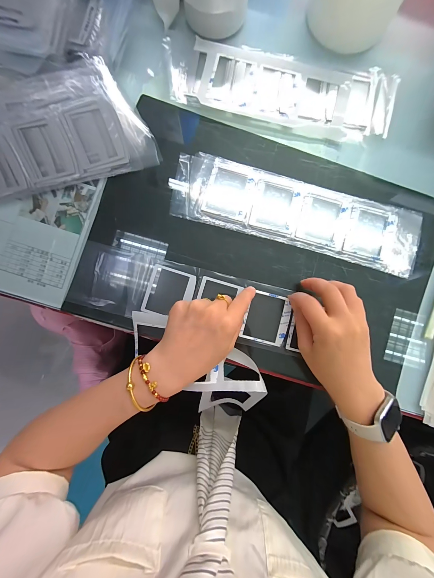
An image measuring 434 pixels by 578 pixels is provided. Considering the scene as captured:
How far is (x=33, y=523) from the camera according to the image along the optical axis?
0.643 ft

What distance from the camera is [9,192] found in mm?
316

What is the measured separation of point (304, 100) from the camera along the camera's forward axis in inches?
12.71

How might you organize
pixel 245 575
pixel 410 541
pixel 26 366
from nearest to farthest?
pixel 245 575, pixel 410 541, pixel 26 366

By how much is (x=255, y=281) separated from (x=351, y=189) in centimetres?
18.8

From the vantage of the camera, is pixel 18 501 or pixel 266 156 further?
pixel 266 156

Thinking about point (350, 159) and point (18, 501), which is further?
point (350, 159)

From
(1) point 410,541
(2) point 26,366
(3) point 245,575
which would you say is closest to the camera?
(3) point 245,575

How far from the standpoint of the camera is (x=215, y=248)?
1.021ft

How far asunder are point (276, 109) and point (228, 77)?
0.262 ft

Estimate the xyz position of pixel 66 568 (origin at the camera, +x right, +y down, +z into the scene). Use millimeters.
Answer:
(-118, 219, 171)

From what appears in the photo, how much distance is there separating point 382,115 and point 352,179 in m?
0.094

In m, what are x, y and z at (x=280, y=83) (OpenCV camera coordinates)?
(0.088, -0.284, 0.324)

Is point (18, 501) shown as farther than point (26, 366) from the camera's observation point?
No

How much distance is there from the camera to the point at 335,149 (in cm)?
32.6

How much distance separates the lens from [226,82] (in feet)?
1.071

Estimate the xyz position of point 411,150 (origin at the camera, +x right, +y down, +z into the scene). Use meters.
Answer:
(0.277, -0.197, 0.328)

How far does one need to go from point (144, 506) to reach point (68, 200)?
38.3cm

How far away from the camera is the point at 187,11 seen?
1.100 ft

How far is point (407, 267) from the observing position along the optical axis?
30.4 cm

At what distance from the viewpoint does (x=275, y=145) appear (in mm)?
321

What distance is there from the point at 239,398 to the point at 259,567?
184 mm

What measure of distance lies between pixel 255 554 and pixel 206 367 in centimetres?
17.5
